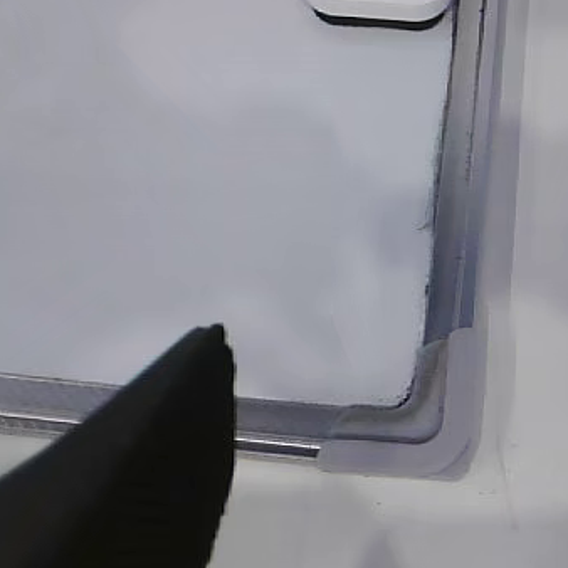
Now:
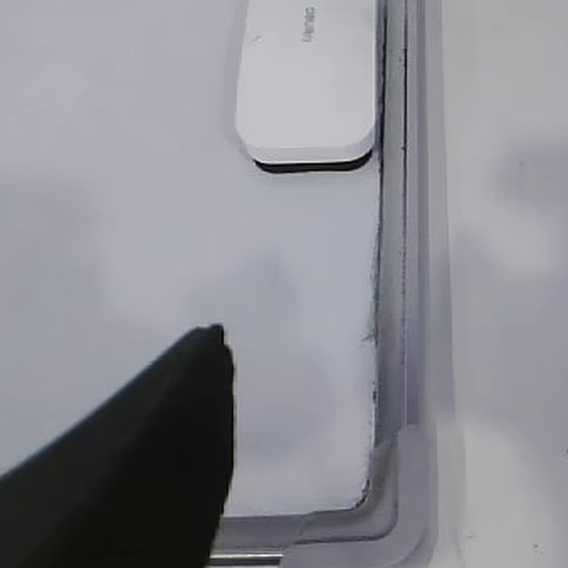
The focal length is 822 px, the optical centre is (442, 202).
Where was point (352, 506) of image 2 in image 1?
[394, 404]
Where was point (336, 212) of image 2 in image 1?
[400, 79]
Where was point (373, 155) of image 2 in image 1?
[447, 15]
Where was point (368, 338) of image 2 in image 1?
[425, 227]
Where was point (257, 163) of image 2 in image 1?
[317, 12]
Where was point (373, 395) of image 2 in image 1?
[426, 289]
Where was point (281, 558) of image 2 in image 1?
[318, 451]
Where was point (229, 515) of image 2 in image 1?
[266, 399]
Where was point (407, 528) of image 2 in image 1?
[451, 435]
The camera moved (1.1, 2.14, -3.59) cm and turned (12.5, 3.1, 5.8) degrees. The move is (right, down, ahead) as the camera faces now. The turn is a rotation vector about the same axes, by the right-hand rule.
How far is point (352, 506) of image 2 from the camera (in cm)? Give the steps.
In image 1: (394, 404)
Lens distortion: small
Corrected for the turn = (394, 404) rotated by (-12.5, -3.1, -5.8) degrees = (375, 616)
Disparity in y = 616 - 506 = 110 px
Pixels from centre = 616 - 202 = 414 px
Depth = (focal length * move down - pixels from centre * move ahead) / disparity = (822 * 2.14 - 414 * (-3.59)) / 110 = (1759.08 - (-1486.26)) / 110 = 3245.34 / 110 = 29.5 cm
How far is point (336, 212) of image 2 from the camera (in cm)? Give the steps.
In image 1: (400, 79)
Lens distortion: small
Corrected for the turn = (400, 79) rotated by (-12.5, -3.1, -5.8) degrees = (353, 266)
Disparity in y = 266 - 212 = 54 px
Pixels from centre = 266 - 202 = 64 px
Depth = (focal length * move down - pixels from centre * move ahead) / disparity = (822 * 2.14 - 64 * (-3.59)) / 54 = (1759.08 - (-229.76)) / 54 = 1988.84 / 54 = 36.8 cm
